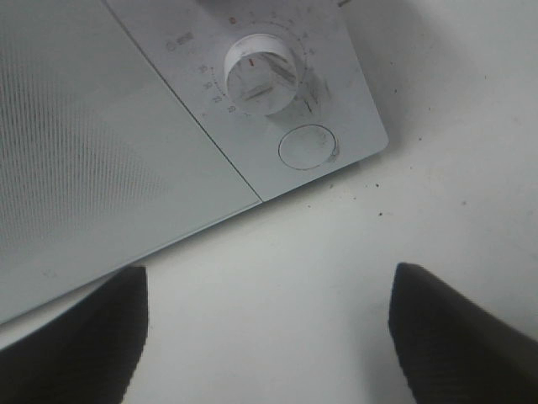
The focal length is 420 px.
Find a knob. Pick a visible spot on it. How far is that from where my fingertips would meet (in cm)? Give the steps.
Where the fingertips would meet: at (269, 294), depth: about 12.0 cm
Knob: at (261, 71), depth: about 20.2 cm
Ahead = object depth - fingertip depth = 20.2 - 12.0 = 8.2 cm
Right of the fingertips: about -0.4 cm
Down from the fingertips: about -8.6 cm
Straight-line distance = sqrt(ahead^2 + right^2 + down^2) = sqrt(8.2^2 + (-0.4)^2 + (-8.6)^2) = 11.9 cm
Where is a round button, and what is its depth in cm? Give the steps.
Position in the image: (307, 146)
Opposite edges: (281, 159), (332, 134)
Apparent size = sqrt((332 - 281)^2 + (159 - 134)^2) = 57 px
Physical size: about 3.5 cm
Depth = focal length * physical size / apparent size = 420 * 3.5 / 57 = 25.8 cm
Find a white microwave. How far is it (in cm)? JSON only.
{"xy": [157, 117], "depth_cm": 23.3}
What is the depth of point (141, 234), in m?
0.296
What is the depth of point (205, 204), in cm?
28.5
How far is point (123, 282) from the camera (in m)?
0.102
